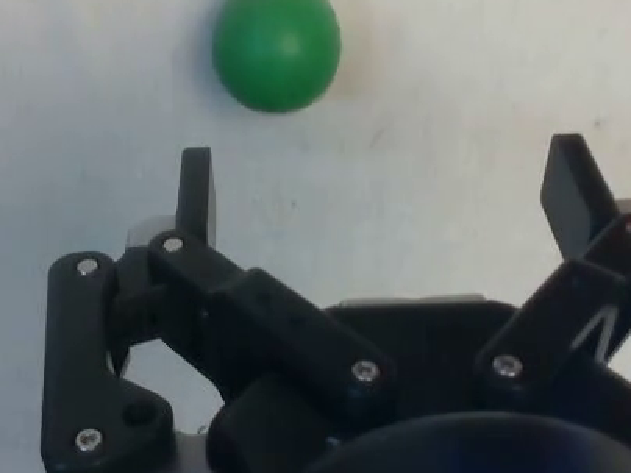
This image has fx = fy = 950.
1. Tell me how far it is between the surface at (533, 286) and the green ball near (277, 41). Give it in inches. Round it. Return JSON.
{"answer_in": 7}
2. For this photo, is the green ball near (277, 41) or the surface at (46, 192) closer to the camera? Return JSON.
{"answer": "green ball near (277, 41)"}
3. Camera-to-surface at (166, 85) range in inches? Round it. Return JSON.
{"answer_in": 14}
